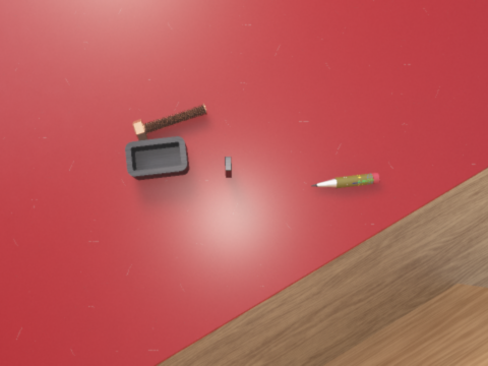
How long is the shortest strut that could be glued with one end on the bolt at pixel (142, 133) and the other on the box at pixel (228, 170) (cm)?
approximately 6.9 centimetres
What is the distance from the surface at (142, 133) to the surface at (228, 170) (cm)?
approximately 12.8 centimetres
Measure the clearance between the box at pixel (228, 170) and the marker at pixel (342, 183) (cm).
approximately 10.3 centimetres
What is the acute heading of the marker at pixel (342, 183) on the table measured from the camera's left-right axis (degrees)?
approximately 7 degrees
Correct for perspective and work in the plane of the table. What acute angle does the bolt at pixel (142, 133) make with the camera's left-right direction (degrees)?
approximately 19 degrees
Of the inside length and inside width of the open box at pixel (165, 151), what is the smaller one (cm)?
approximately 3.0 centimetres
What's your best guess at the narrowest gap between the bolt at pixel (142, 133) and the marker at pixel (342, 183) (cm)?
approximately 16.4 centimetres
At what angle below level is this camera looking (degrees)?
approximately 82 degrees
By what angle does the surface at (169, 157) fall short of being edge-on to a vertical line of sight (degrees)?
approximately 90 degrees
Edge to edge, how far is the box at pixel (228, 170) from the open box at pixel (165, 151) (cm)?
approximately 4.7 centimetres
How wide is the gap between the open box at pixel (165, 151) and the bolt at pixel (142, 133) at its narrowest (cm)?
approximately 0.4 centimetres
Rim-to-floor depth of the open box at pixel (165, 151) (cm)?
approximately 2.9 centimetres
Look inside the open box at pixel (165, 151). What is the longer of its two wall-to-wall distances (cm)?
approximately 6.1 centimetres
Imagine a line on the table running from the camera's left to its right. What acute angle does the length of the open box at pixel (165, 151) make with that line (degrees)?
approximately 7 degrees
